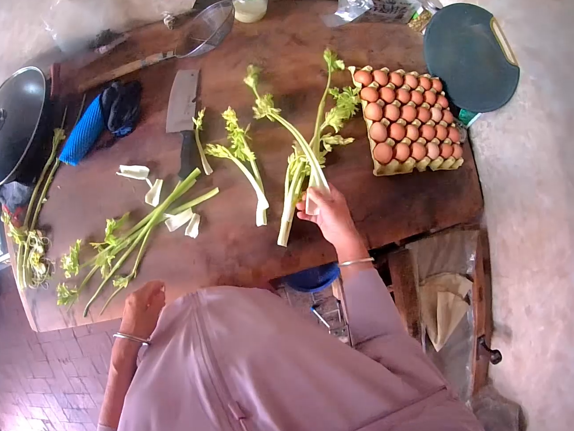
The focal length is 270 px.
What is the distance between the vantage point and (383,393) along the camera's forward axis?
0.622ft

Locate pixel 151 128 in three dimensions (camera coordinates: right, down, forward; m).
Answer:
(-0.303, -0.201, 0.541)

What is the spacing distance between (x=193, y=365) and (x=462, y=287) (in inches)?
31.28

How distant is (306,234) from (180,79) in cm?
47.2

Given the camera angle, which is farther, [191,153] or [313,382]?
[191,153]

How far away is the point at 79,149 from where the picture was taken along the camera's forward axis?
47.5 cm

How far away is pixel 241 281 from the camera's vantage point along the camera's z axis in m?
0.564

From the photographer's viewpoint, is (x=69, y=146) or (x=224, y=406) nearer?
(x=224, y=406)

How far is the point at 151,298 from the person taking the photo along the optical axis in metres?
0.380

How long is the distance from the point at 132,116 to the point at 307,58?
1.470ft

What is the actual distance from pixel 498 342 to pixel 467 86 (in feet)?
2.914

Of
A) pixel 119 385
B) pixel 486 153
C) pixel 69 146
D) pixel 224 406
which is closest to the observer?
pixel 224 406

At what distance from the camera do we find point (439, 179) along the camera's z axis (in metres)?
0.681

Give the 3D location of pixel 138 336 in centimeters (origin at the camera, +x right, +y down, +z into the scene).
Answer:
(-21.6, 17.3, 32.6)

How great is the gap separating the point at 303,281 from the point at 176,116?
830 millimetres

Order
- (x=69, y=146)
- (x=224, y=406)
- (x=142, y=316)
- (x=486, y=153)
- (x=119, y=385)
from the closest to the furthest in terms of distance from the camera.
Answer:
(x=224, y=406) < (x=119, y=385) < (x=142, y=316) < (x=69, y=146) < (x=486, y=153)

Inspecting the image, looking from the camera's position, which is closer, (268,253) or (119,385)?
(119,385)

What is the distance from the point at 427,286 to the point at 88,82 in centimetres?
106.1

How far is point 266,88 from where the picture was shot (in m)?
0.588

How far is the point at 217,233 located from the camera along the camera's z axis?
1.853ft

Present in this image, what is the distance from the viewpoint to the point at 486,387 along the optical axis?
0.703 metres

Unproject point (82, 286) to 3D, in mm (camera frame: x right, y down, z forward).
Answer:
(-478, 157, 488)

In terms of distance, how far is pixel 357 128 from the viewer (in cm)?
61.5
